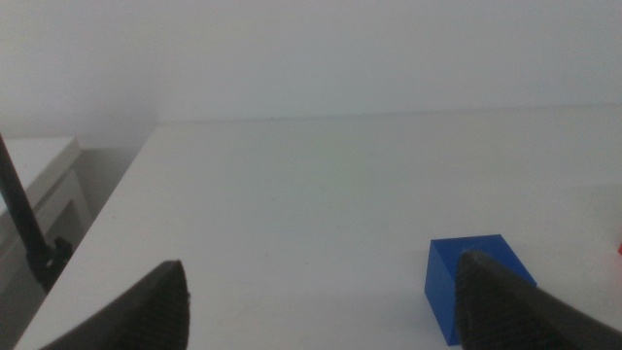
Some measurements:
**Question:** How far must I translate sideways so my jaws align with the blue cube at (444, 285)? A rough figure will do.
**Answer:** 9 cm to the right

**Question:** I want to know how far the blue cube at (444, 285) is from the camera. A rough figure will do.
**Answer:** 29 cm

